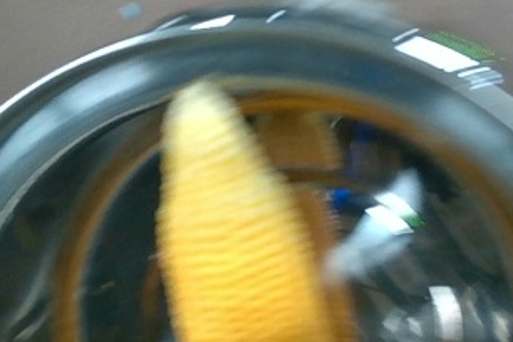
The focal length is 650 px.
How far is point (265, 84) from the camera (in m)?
0.193
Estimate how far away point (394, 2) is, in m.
0.294
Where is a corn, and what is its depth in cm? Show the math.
Pixel: (255, 324)
Edges: (176, 330), (323, 289)
Size in pixels = sqrt((323 - 176)**2 + (330 - 289)**2) = 153 px
True size ~ 4.5 cm
Depth = focal length * true size / size in pixels = 650 * 4.5 / 153 = 19.1 cm
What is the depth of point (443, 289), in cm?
24.0
